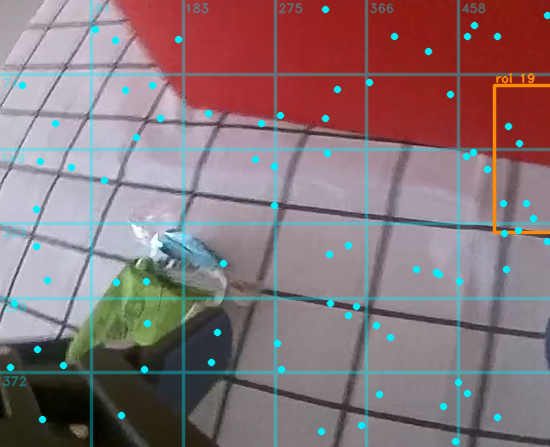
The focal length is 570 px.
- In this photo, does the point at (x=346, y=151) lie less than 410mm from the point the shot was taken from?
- yes
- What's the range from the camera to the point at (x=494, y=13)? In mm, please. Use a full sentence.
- The photo places the point at (x=494, y=13) at a depth of 139mm.
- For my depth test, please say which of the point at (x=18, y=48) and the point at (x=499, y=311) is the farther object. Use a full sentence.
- Of the point at (x=18, y=48) and the point at (x=499, y=311), the more distant from the viewpoint is the point at (x=18, y=48).
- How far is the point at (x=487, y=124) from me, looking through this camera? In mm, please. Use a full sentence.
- From the viewpoint of this photo, the point at (x=487, y=124) is 195mm away.
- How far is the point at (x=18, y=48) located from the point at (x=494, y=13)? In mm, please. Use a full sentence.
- The estimated distance from the point at (x=494, y=13) to the point at (x=18, y=48) is 363mm.
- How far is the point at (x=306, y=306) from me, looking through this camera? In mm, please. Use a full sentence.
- The distance between the lens and the point at (x=306, y=306) is 219mm.
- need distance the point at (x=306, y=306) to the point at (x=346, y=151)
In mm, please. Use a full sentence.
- The estimated distance from the point at (x=346, y=151) to the point at (x=306, y=306) is 70mm.
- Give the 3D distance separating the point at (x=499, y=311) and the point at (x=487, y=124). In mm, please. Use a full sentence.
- Measured point to point, the point at (x=499, y=311) and the point at (x=487, y=124) are 69mm apart.
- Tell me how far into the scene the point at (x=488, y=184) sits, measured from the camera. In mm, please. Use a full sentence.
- Seen from the camera, the point at (x=488, y=184) lies at a depth of 213mm.
